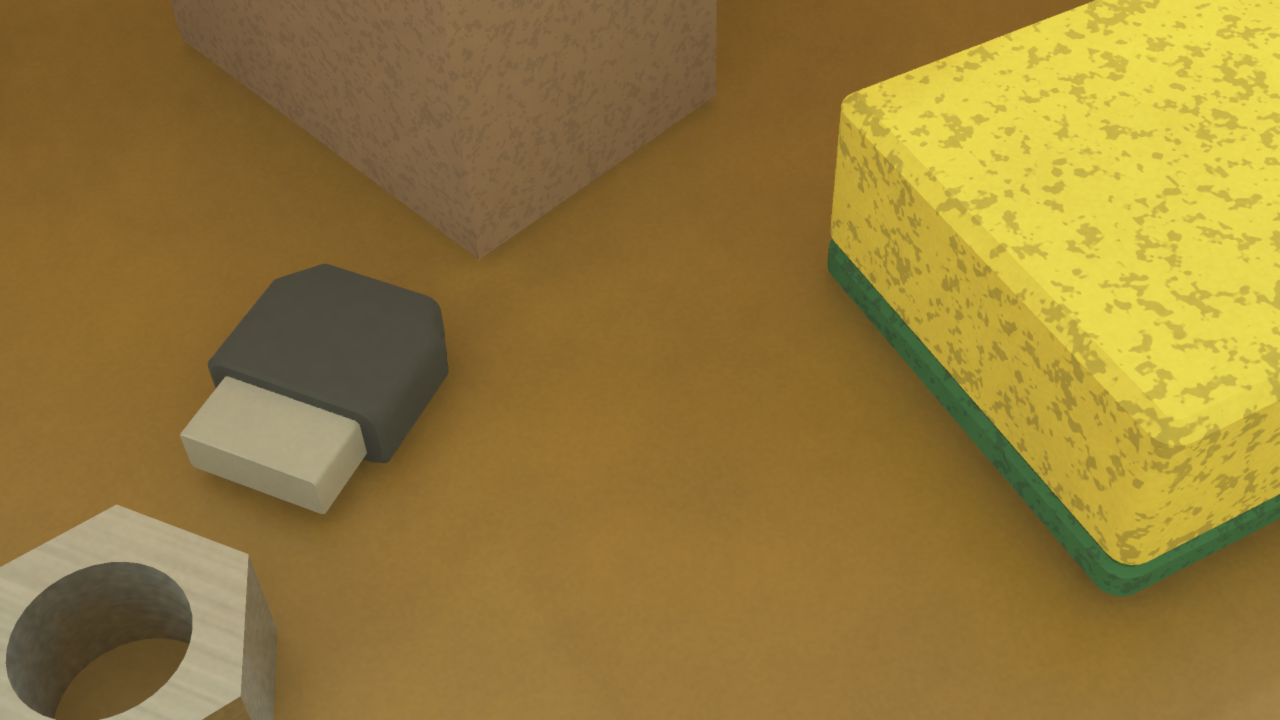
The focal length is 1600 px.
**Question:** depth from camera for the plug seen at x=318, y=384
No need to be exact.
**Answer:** about 21 cm

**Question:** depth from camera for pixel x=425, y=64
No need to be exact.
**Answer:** about 21 cm

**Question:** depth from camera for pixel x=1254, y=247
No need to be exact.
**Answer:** about 19 cm

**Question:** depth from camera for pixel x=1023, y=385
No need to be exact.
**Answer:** about 20 cm

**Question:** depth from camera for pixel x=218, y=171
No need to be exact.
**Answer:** about 25 cm

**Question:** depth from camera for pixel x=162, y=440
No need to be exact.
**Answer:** about 22 cm

